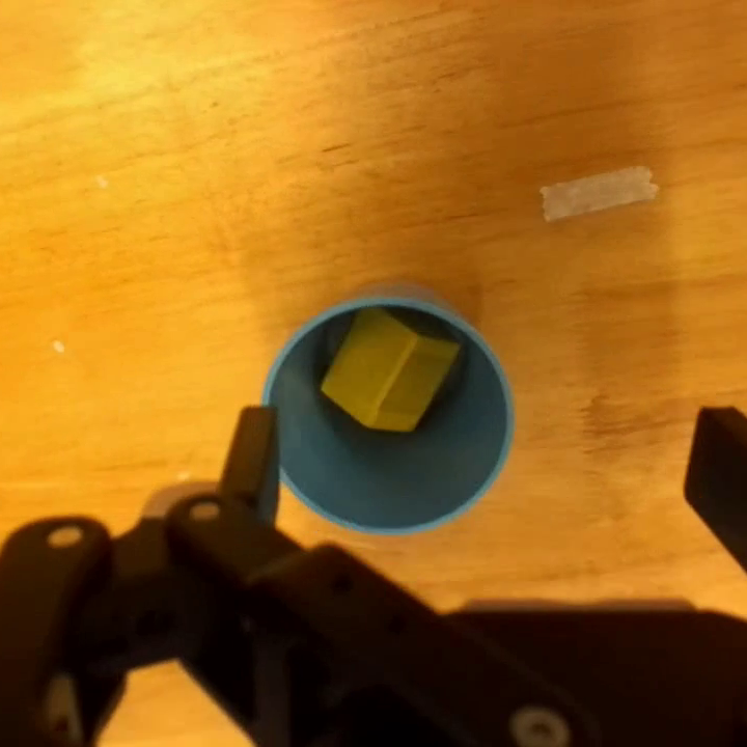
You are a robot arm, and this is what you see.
The yellow block at (385,374) lies at a distance from the blue cup at (402,489) of about 4.4 centimetres.
The yellow block has a width of 4.1 centimetres.
Judging by eye, the blue cup is 27.0 centimetres from the camera.
The estimated depth of the yellow block from the camera is 28.5 centimetres.
